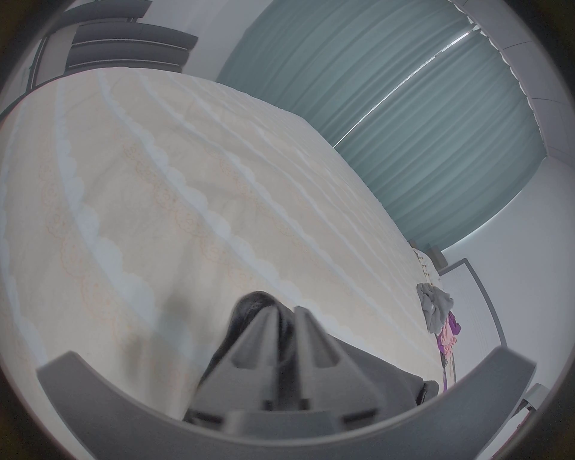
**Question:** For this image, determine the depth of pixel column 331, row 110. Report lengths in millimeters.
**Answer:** Estimated at 1190mm.

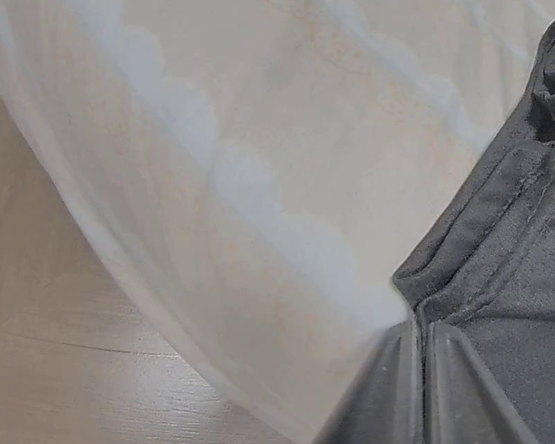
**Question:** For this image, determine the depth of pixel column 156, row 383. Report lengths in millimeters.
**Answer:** Estimated at 445mm.

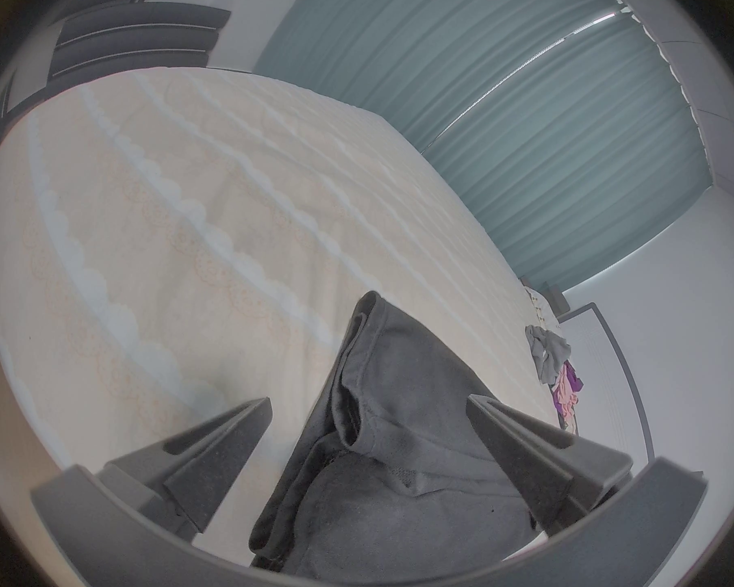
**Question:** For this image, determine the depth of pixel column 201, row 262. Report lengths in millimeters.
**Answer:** Estimated at 108mm.

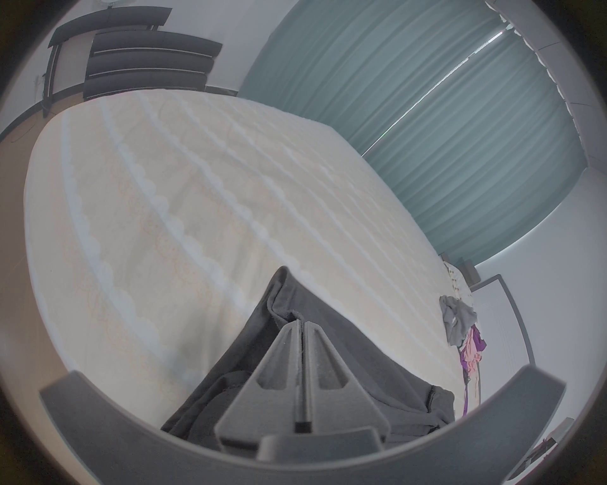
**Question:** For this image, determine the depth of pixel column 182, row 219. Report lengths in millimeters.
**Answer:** Estimated at 143mm.

